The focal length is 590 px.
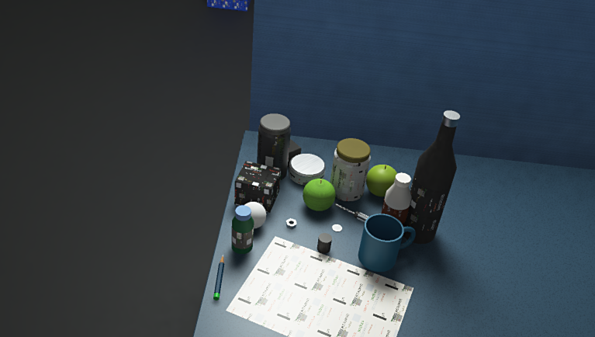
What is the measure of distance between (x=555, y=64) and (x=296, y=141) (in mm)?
706

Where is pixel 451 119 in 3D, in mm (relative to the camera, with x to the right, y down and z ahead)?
(281, -88, 1069)

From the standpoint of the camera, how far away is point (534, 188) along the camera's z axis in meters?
1.418

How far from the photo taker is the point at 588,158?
170.4cm

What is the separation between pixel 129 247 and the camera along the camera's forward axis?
7.065 ft

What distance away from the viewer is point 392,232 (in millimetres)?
1188

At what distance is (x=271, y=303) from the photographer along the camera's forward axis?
1085 millimetres

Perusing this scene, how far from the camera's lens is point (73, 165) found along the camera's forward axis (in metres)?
2.483

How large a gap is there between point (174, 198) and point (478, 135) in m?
1.248

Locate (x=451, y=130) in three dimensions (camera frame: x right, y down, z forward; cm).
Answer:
(28.6, -7.0, 108.5)

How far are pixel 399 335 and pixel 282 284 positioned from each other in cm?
23.5

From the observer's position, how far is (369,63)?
1565mm

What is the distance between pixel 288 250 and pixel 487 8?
78.6cm

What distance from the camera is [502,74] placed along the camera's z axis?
155.6cm

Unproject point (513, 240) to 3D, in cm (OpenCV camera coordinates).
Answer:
(46.9, 15.6, 127.1)

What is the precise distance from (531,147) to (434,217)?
65.9 cm

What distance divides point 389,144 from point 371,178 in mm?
435

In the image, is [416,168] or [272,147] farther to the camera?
[272,147]

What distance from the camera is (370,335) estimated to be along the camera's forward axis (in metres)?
1.049

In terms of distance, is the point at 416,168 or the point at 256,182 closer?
the point at 416,168
